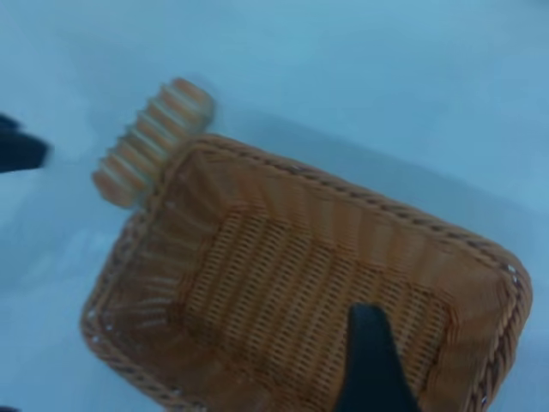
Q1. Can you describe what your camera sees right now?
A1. I see a brown woven container with rounded corners on a pale bluish surface. A tan and orange-brown ridged item, which looks like a piece of bread, is beside its upper-left corner. Dark, blurry shapes, probably parts of my gripper, show at the left and bottom of the view.

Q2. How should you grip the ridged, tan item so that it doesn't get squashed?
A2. Gently, across its narrower sides.

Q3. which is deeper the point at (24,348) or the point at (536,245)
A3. the point at (24,348)

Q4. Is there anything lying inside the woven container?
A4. No, it looks empty.

